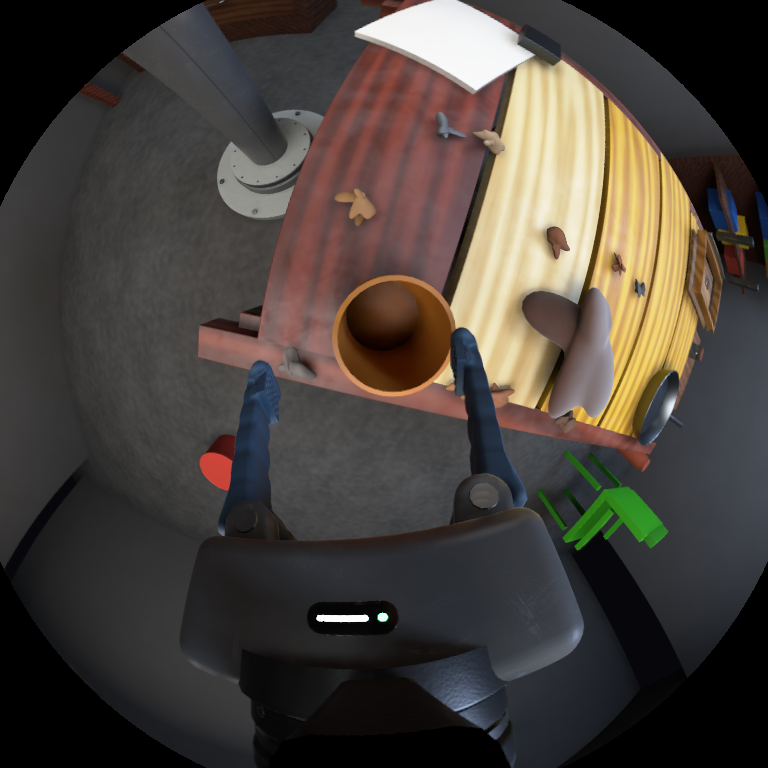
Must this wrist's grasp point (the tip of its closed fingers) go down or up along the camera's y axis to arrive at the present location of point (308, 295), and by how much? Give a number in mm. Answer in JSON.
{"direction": "up", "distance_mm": 94}

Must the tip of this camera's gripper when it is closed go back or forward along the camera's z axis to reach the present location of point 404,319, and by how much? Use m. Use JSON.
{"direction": "forward", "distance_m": 0.133}

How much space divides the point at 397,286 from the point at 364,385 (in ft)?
0.490

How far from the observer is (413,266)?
0.290 metres

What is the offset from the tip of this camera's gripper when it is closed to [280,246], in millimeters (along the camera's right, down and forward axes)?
(-111, -154, 89)

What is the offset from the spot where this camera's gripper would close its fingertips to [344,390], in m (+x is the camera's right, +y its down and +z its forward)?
(-0.038, 0.024, 0.173)

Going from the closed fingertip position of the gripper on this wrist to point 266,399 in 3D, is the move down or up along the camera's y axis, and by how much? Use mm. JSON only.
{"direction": "down", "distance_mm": 24}

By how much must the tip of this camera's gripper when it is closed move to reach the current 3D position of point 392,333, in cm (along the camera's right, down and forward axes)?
(2.7, -4.8, 13.8)

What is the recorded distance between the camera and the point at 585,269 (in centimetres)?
30.0

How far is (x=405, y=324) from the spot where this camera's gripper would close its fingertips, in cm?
15.4

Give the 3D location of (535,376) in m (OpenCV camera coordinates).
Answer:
(0.249, -0.012, 0.369)

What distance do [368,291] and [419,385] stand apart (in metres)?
0.145

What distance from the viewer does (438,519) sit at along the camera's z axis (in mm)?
1590

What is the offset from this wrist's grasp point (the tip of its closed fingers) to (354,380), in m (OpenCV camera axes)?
(-0.008, 0.013, 0.029)

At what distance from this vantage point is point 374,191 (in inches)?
9.74

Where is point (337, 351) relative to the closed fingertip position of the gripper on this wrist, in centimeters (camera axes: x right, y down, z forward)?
(-2.0, -1.0, 1.8)

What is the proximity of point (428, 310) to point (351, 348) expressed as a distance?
8.9 cm

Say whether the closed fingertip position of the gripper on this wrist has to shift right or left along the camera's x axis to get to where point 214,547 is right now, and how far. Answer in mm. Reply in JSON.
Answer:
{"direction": "left", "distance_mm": 31}

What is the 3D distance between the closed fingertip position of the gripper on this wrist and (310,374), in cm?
16.5

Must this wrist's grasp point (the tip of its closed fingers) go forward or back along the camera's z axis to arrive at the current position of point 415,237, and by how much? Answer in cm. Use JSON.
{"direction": "forward", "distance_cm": 10.0}
